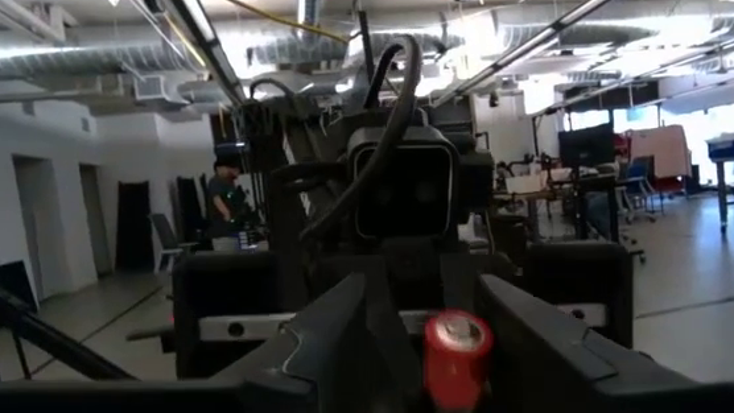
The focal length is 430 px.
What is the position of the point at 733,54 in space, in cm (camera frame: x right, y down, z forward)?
(458.9, -190.2, 524.8)

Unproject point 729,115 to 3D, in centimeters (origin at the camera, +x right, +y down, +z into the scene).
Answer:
(440.3, -110.7, 506.7)

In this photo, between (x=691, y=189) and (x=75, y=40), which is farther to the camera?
(x=691, y=189)

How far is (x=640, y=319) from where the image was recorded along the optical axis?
2.788 meters

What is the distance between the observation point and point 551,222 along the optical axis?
5.140m

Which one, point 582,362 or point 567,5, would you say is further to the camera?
point 567,5

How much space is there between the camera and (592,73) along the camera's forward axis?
17.851 ft

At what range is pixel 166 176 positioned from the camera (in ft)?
18.889

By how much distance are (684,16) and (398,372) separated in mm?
6012

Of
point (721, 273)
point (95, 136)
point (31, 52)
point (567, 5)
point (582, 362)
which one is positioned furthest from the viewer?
point (95, 136)

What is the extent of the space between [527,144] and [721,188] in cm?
224.5

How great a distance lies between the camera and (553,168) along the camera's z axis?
14.980 ft

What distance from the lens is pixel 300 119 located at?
0.428m

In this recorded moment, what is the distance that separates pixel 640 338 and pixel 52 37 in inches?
202.38

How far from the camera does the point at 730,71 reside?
5250 mm

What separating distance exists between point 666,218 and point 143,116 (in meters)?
7.100

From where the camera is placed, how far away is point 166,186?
5751mm

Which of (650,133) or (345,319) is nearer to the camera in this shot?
(345,319)

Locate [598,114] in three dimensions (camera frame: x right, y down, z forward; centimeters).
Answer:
(297.1, -118.3, 542.0)

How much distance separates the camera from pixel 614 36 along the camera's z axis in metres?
4.804

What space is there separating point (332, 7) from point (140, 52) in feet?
6.314

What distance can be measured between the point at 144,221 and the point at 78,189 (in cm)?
89.4

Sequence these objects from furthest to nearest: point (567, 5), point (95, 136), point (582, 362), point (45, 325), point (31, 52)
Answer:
point (95, 136), point (567, 5), point (31, 52), point (45, 325), point (582, 362)
